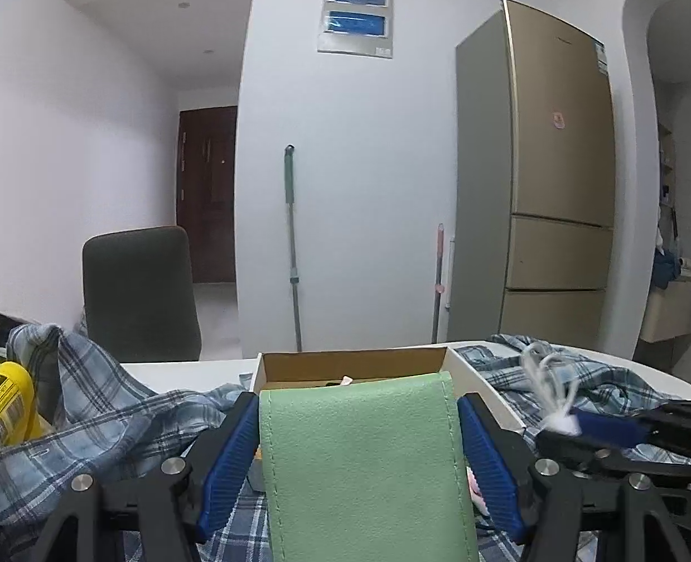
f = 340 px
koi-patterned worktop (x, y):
no koi-patterned worktop in view
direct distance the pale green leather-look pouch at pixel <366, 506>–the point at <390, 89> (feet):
5.1
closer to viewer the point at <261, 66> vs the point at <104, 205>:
point at <261, 66>
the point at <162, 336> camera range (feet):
3.2
